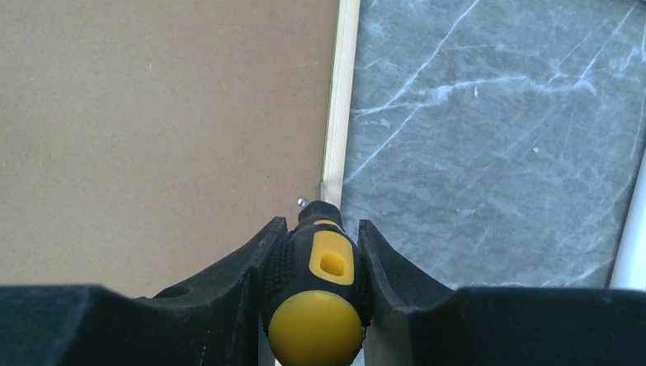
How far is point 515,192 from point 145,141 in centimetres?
30.2

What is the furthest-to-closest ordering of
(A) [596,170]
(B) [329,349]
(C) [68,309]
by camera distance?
(A) [596,170] → (B) [329,349] → (C) [68,309]

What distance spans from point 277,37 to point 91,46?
0.12 meters

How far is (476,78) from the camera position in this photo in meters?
0.30

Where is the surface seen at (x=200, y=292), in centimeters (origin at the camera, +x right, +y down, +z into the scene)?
(-2.5, 2.2, 7.3)

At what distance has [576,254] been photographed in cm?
32.3

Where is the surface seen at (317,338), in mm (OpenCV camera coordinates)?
(-1, 38, 88)

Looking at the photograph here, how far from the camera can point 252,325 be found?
84 mm

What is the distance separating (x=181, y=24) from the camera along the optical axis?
0.25m

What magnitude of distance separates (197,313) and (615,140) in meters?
0.40

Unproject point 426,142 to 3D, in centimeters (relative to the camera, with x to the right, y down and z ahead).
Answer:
(8.6, -3.4, 29.5)

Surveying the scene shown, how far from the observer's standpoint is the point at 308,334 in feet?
0.29

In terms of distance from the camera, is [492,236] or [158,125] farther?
[492,236]

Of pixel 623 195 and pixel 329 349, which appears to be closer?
pixel 329 349

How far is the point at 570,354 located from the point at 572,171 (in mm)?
355

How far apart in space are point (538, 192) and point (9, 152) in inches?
16.13

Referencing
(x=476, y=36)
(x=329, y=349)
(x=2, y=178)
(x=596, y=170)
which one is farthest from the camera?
(x=596, y=170)

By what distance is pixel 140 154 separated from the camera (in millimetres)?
255

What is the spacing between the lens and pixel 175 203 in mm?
261

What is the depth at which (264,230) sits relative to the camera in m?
0.13

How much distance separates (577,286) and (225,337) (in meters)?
0.38

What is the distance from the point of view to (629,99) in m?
0.32
